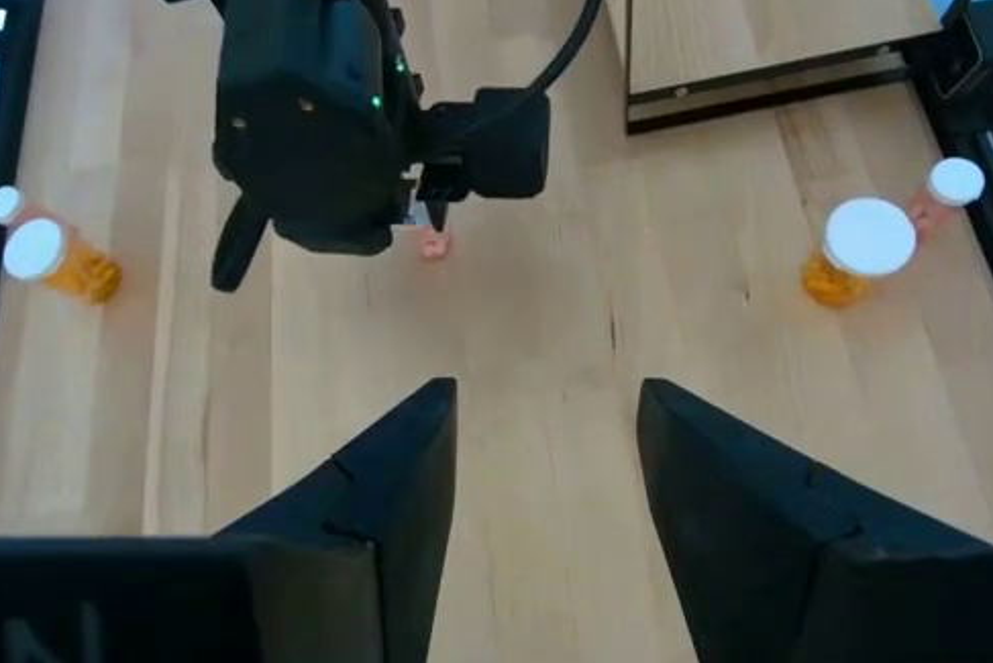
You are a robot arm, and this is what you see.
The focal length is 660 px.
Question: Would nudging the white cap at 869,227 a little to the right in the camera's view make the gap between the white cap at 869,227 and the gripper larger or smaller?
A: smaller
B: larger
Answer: B

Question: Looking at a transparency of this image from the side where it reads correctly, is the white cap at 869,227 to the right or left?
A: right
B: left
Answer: A

